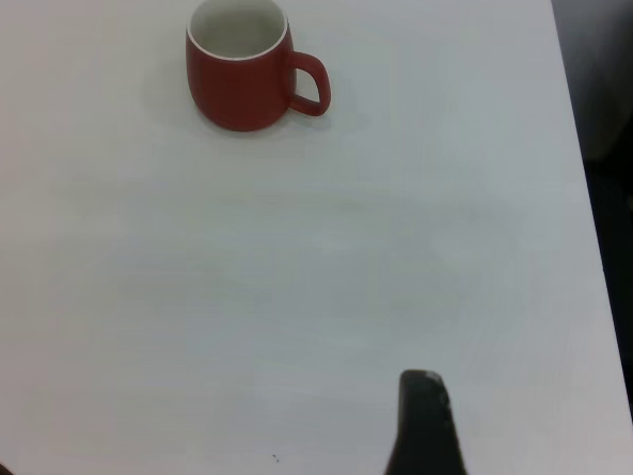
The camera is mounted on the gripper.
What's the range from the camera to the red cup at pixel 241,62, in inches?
20.0

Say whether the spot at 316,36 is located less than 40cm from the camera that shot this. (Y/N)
N

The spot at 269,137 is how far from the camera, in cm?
58.7

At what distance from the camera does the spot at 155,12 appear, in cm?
65.9

